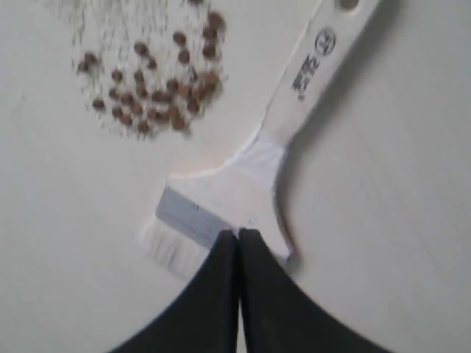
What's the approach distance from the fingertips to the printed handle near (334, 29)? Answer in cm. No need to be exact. 8 cm.
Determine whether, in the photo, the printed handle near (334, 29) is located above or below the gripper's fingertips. Above.
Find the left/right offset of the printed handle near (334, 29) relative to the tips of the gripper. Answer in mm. Right: 46 mm.
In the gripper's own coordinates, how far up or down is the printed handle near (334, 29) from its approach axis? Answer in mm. Up: 69 mm.
